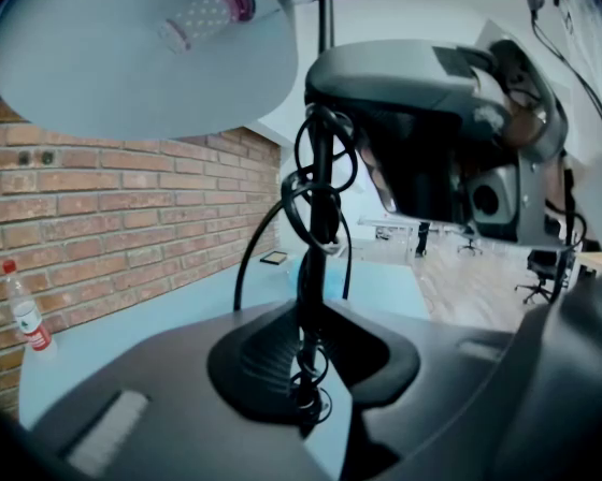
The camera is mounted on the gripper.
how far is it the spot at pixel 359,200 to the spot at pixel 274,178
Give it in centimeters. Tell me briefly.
Going straight from the spot at pixel 359,200 to the spot at pixel 274,178 covers 389.3 centimeters.
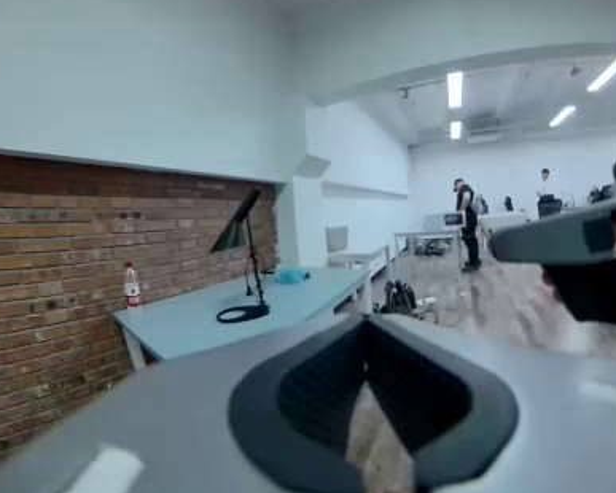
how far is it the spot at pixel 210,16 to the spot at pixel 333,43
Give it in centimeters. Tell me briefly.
Going straight from the spot at pixel 210,16 to the spot at pixel 333,43 covers 101.2 centimeters.
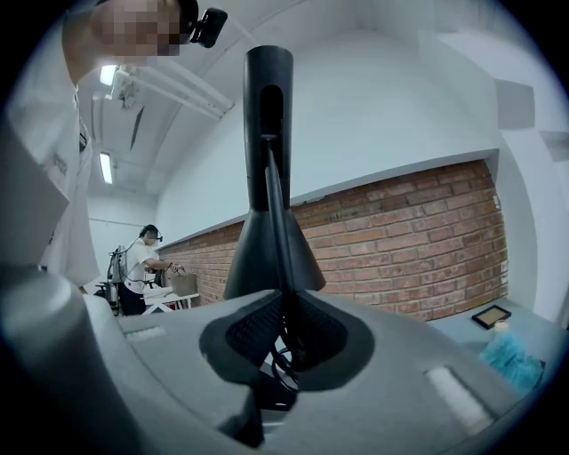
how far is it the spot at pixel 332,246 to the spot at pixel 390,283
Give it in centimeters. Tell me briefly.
Going straight from the spot at pixel 332,246 to the spot at pixel 390,283 covers 31.7 centimeters.
